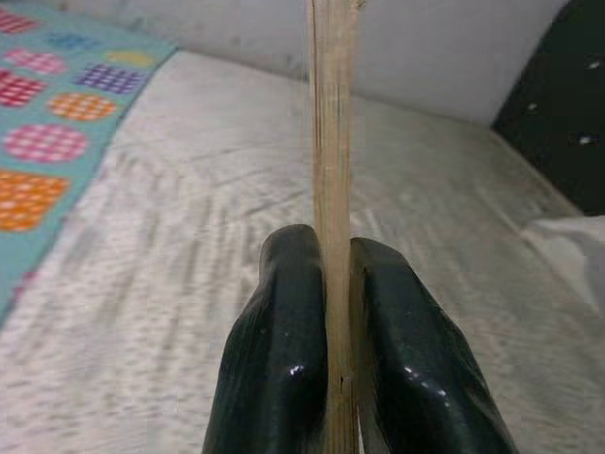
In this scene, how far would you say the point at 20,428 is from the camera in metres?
0.362

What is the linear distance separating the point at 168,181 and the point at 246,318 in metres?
0.683

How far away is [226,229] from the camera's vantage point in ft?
2.115

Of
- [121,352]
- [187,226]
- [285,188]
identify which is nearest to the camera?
[121,352]

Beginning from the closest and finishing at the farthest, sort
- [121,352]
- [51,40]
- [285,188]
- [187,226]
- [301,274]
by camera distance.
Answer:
[301,274], [121,352], [187,226], [285,188], [51,40]

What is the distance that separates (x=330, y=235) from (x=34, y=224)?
1.942 ft

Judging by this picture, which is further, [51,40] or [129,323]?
[51,40]

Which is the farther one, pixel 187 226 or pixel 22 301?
pixel 187 226

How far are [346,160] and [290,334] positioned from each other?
5.1cm

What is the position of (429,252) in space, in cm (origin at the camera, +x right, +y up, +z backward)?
(24.1, -4.9, -75.3)

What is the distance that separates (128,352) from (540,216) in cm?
101.1

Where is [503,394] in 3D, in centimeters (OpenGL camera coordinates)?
(27.2, -22.6, -53.6)

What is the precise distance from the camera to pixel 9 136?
2.257ft

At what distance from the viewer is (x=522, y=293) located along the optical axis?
0.742 meters

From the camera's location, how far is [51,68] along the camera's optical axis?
907 millimetres

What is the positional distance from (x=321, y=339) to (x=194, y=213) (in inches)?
24.47

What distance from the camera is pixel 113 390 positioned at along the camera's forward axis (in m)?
0.406

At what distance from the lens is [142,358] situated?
1.444 ft

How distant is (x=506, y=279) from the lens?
76.1 centimetres

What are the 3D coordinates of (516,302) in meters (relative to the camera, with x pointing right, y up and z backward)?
(0.387, -0.136, -0.714)

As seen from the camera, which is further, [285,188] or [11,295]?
[285,188]

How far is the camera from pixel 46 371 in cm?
40.4

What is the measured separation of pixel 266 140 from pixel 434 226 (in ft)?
1.382
